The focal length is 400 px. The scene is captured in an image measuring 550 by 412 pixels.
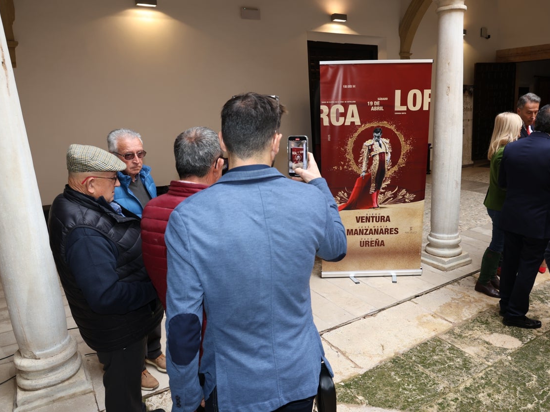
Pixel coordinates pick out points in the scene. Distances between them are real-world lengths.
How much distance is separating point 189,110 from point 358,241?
3850 millimetres

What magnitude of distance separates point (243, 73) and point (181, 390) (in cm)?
628

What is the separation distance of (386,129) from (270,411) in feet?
9.53

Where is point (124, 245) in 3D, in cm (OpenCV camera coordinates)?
(-64, 17, 171)

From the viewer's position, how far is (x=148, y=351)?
2.63 m

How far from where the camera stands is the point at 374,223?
12.4 ft

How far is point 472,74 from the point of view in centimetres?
1013

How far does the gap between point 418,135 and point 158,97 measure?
411cm

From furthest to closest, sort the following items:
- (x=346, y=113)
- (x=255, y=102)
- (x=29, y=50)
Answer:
(x=29, y=50) → (x=346, y=113) → (x=255, y=102)

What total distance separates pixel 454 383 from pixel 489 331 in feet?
2.47

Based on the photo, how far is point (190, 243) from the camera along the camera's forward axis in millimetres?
1034

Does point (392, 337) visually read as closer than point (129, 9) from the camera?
Yes

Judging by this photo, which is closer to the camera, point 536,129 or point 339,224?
point 339,224

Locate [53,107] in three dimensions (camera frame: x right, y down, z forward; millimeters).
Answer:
(-2970, -1328, 5394)

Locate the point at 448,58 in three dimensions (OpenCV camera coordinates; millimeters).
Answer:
(1623, -1388, 3748)

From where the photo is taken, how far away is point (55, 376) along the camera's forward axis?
2.33m

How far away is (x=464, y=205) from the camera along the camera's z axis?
6.61m

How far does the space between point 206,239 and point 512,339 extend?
2.75 meters

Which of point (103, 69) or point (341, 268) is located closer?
point (341, 268)

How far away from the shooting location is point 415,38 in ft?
29.3

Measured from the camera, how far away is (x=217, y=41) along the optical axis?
21.1 feet

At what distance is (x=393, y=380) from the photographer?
245 cm

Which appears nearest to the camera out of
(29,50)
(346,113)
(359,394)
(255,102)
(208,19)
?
(255,102)
